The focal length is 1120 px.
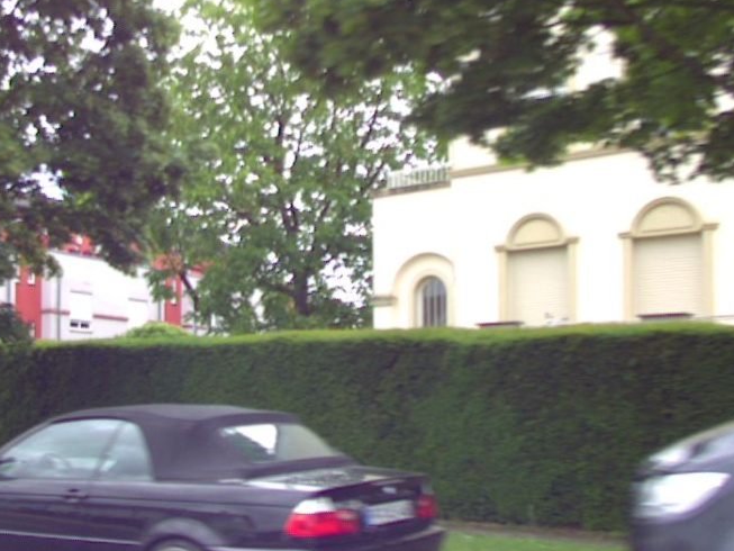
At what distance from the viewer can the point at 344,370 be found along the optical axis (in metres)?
15.1

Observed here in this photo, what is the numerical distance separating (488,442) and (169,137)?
5.64 meters

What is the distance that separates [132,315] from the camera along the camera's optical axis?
165ft

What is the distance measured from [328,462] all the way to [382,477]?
0.59 m

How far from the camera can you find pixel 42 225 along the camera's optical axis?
1693 cm

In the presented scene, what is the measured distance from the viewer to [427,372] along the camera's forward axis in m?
14.3

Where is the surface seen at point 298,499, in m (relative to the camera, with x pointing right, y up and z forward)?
(-0.37, -1.18, 6.00)

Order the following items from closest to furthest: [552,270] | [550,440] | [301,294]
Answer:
[550,440] < [552,270] < [301,294]

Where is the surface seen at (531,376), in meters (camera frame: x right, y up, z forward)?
(1.91, -1.18, 13.68)

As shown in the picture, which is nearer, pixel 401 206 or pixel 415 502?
pixel 415 502

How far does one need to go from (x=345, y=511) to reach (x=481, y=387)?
797 centimetres

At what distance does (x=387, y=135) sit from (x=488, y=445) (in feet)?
59.1

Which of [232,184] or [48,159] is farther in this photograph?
[232,184]

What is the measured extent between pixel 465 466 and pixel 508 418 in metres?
0.76

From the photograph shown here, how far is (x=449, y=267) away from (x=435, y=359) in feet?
33.4

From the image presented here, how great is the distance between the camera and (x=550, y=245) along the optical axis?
22375 mm

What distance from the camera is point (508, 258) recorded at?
22.7 m

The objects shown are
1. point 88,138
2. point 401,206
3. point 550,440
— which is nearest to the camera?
point 550,440

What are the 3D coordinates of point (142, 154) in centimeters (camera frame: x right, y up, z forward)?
(-293, 153, 1449)

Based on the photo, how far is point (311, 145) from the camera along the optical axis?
31662 millimetres

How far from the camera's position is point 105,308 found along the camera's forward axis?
48.3 m

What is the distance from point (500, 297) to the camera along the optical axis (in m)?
22.6

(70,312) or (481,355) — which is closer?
(481,355)
